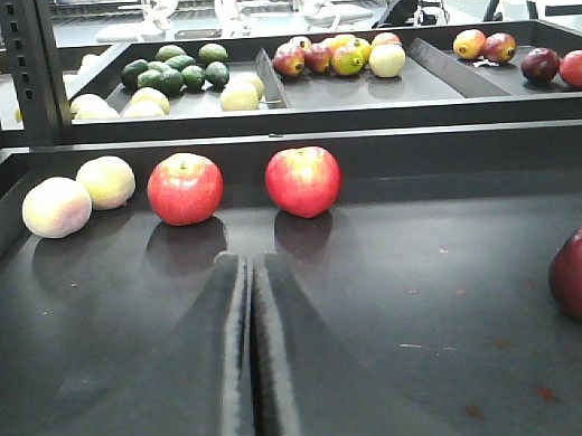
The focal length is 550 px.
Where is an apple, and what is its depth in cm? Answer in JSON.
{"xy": [185, 189], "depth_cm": 68.7}
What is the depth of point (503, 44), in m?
1.319
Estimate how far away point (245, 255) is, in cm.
65.1
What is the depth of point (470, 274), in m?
0.587
